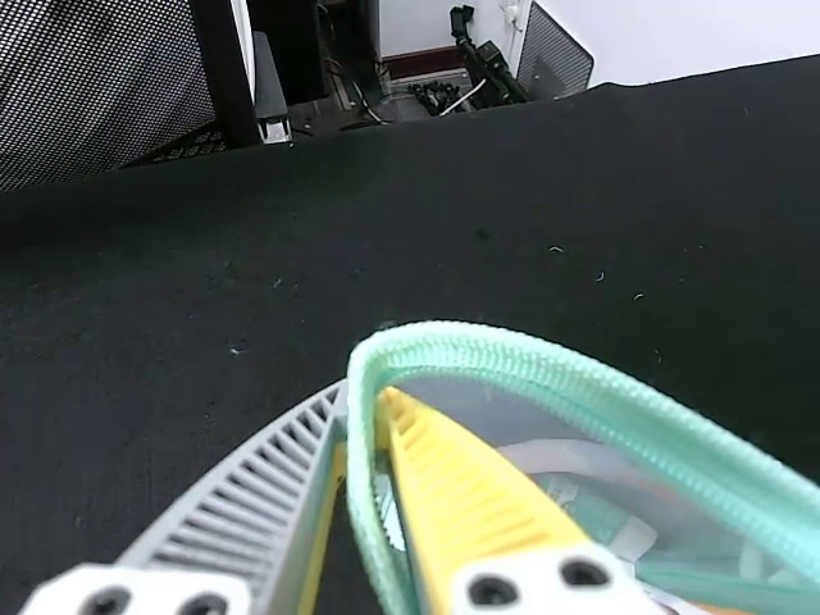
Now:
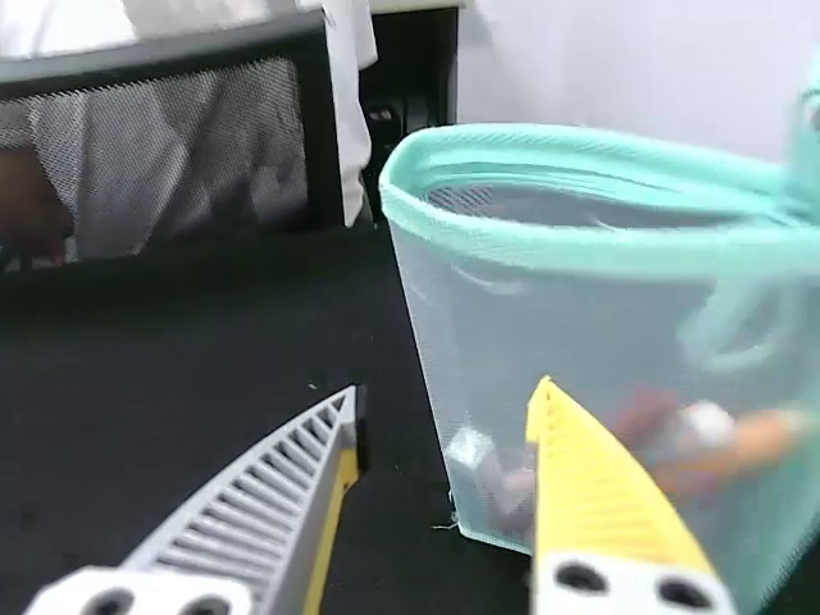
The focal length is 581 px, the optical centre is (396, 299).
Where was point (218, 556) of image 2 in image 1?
on the gripper
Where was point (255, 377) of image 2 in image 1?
[143, 254]
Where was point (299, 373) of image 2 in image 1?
[197, 245]
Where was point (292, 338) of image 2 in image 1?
[183, 197]
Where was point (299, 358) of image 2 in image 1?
[194, 224]
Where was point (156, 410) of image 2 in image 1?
[26, 308]
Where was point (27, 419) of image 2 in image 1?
out of view
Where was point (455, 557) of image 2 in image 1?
hidden
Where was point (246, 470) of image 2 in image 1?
on the gripper
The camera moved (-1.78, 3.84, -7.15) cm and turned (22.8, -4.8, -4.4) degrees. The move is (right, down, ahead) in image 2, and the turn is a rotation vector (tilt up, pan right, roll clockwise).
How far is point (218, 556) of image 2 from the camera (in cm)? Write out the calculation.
Same point in image 1: it moves with the camera, so can't triangulate
Estimated depth ≈ 8.0 cm
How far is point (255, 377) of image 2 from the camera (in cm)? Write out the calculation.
Same point in image 1: (143, 254)
Lens distortion: small
With the camera's turn undone = (143, 254) rotated by (-22.8, 4.8, 4.4) degrees = (185, 471)
Parallax in y = 471 − 377 = 94 px
Pixels from centre = 471 − 299 = 172 px
Depth = (focal length × move down − pixels from centre × move ahead) / parallax = (581 × 3.84 − 172 × (-7.15)) / 94 = (2231.04 − (-1229.8)) / 94 = 3460.84 / 94 = 36.8 cm
